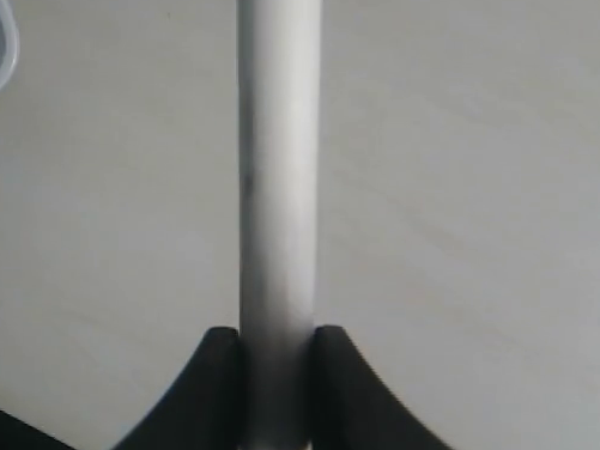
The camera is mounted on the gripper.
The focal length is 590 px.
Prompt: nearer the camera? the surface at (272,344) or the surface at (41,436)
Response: The surface at (272,344).

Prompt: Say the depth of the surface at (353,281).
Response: About 12.2 in.

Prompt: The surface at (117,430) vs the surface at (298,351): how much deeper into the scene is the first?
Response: About 8.9 in.

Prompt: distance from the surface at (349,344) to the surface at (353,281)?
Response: About 8.0 in.

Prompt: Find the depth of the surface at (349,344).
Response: About 4.3 in.

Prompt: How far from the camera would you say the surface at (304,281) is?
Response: About 4.1 in.

